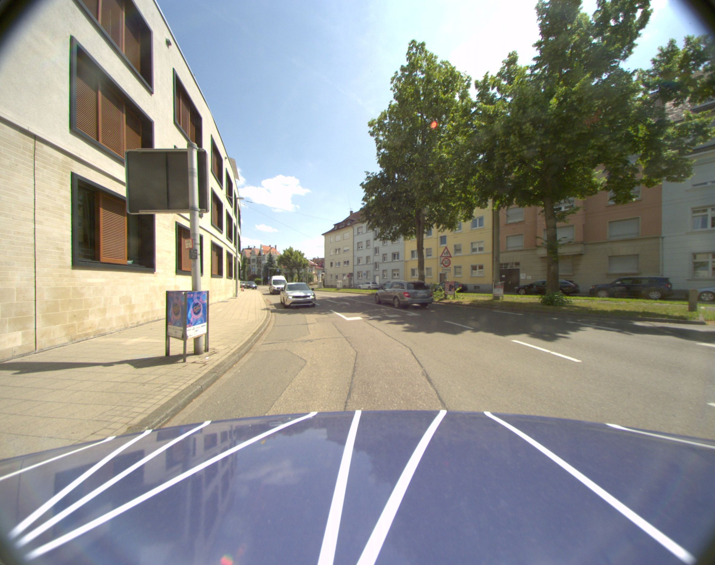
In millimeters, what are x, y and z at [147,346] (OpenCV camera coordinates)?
(-5064, 1471, 6018)

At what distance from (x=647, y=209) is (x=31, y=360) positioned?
3456 cm

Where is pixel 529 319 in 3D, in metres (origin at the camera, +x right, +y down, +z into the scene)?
(6.13, 1.25, 9.03)

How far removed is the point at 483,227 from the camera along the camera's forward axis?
31.3m

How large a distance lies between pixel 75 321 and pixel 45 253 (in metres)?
1.58

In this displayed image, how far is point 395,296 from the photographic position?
1281cm

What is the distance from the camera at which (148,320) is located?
8.24 metres

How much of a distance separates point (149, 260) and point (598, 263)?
32346 millimetres

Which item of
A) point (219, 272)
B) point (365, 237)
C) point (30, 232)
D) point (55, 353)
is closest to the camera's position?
point (30, 232)

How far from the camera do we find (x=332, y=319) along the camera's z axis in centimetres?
1079

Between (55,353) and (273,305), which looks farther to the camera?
(273,305)

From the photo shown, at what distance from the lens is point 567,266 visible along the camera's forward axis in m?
24.8

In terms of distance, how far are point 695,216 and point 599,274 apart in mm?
6757

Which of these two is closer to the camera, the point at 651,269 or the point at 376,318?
the point at 376,318

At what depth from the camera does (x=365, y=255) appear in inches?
1985

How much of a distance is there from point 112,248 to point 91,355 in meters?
3.26

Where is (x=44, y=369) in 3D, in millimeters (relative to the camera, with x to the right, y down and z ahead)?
(-5549, 1492, 4434)

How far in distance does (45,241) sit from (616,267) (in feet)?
110

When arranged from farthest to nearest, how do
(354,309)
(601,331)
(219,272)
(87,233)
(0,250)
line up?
(219,272) → (354,309) → (601,331) → (87,233) → (0,250)

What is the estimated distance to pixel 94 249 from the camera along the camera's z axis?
6413 mm

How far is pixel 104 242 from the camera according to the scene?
6717 mm

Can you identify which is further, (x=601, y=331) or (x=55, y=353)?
(x=601, y=331)

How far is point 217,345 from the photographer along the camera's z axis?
619 cm
